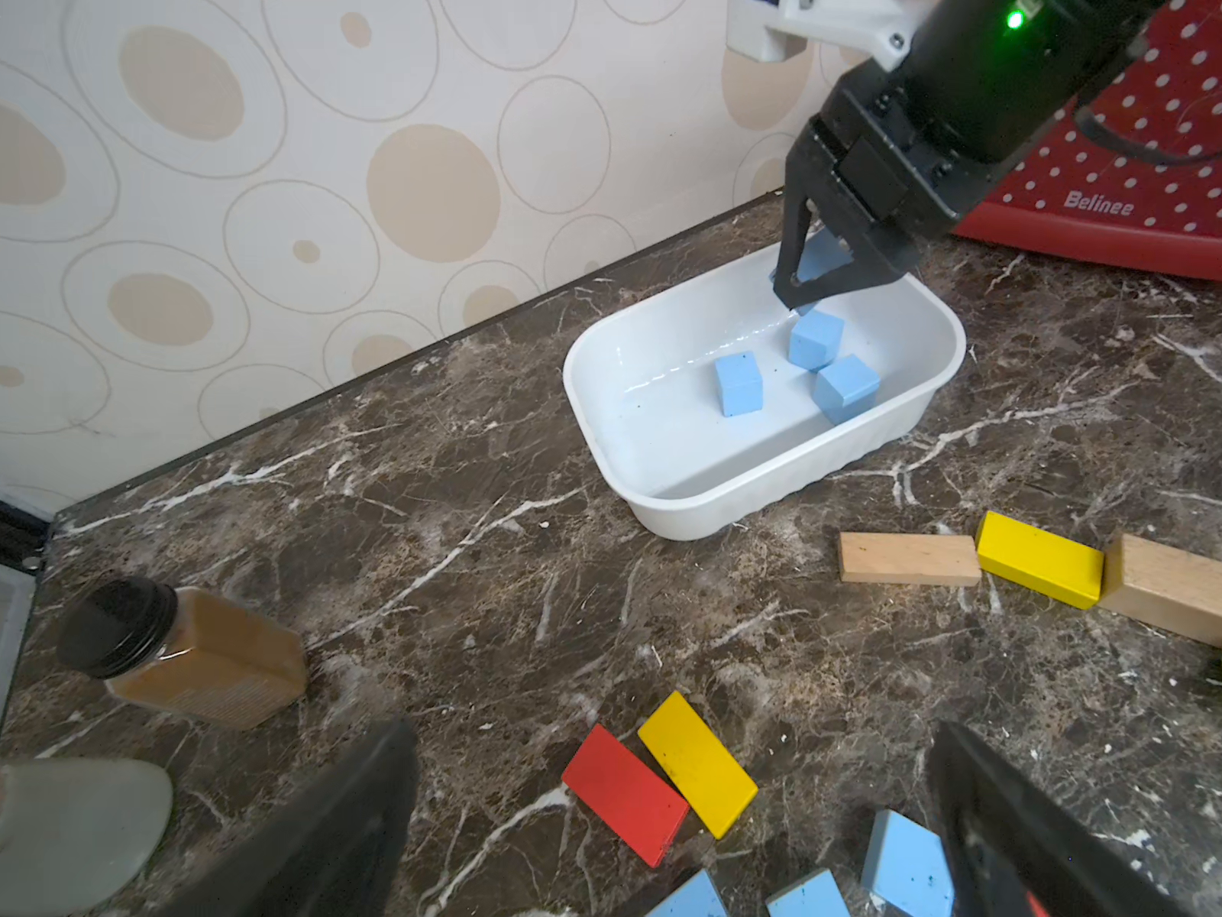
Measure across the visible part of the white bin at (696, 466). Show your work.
Physical size ≈ 16.6 cm
Edges: (715, 269), (820, 477)
Size in the image = √((820 − 715)² + (477 − 269)²) = 233 px
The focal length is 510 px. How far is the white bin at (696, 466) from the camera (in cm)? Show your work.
Distance = focal length × physical size / size in the image = 510 × 16.6 / 233 = 36.3 cm
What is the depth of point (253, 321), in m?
0.431
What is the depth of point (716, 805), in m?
0.245
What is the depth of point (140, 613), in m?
0.236
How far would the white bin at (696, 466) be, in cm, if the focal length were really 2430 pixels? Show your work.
Distance = focal length × physical size / size in the image = 2430 × 16.6 / 233 = 173.1 cm
